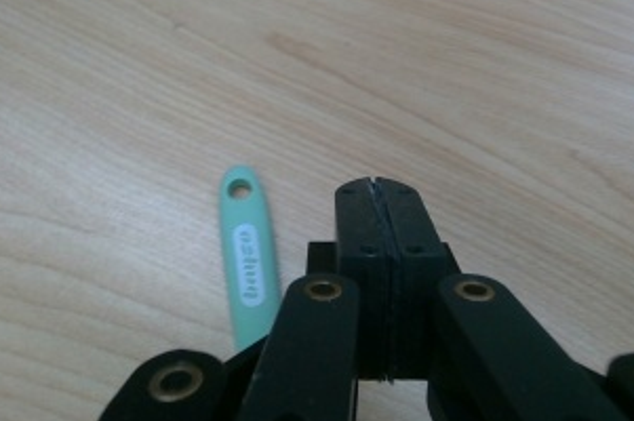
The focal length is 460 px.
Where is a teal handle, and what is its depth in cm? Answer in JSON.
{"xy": [247, 228], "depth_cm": 13.9}
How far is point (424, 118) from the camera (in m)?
0.16
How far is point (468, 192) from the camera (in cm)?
15.2
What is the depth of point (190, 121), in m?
0.16
